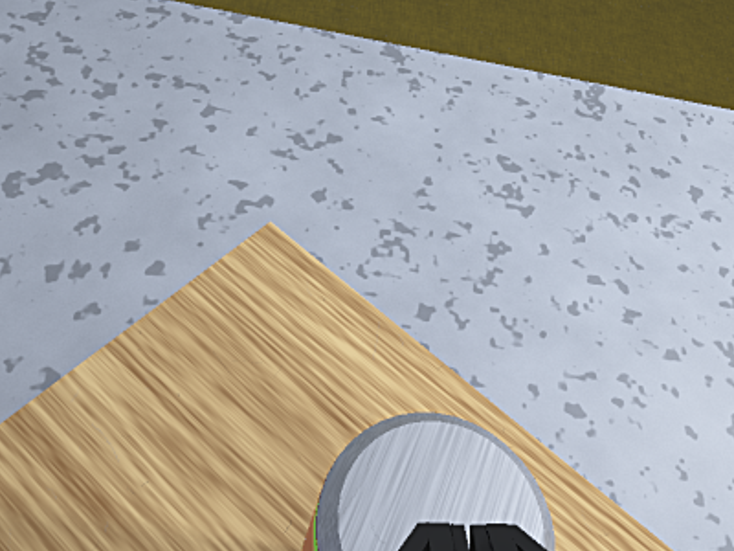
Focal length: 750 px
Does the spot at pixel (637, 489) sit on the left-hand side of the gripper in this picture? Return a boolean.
False
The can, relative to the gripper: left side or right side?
Left
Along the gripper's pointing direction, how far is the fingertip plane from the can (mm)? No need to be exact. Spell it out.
Forty-five millimetres
